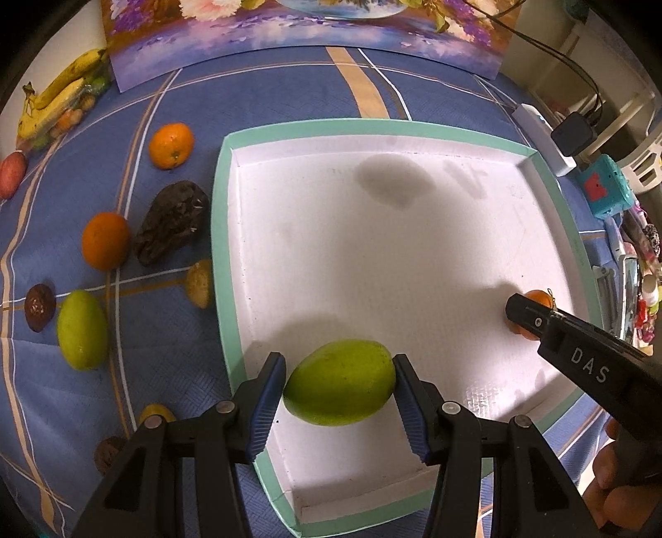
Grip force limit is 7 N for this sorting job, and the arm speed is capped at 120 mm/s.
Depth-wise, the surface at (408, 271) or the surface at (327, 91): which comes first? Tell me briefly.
That's the surface at (408, 271).
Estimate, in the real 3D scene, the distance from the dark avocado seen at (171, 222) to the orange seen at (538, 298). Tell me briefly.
Looks like 22.7 cm.
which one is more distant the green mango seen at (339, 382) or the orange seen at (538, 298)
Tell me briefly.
The more distant is the orange.
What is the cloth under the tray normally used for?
Covering and protecting a table
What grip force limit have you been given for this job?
The grip force limit is 7 N.
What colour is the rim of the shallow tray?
The tray's rim is a pale green.
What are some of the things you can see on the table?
I can see a shallow tray, various fruits including bananas, and a painting at the back.
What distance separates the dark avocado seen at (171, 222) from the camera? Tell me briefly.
The dark avocado seen at (171, 222) sits about 11.4 cm away.
